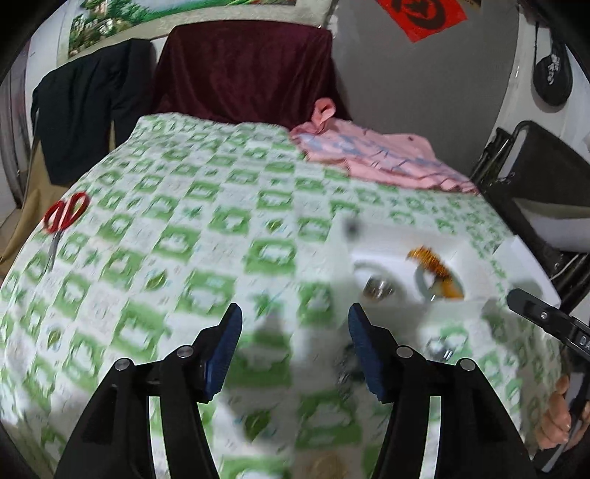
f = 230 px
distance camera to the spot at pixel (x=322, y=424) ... 5 inches
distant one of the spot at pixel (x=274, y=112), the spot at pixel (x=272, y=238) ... the spot at pixel (x=274, y=112)
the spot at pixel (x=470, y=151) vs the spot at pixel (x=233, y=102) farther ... the spot at pixel (x=470, y=151)
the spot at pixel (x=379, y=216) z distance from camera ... 12 inches
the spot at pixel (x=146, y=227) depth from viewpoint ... 8 inches
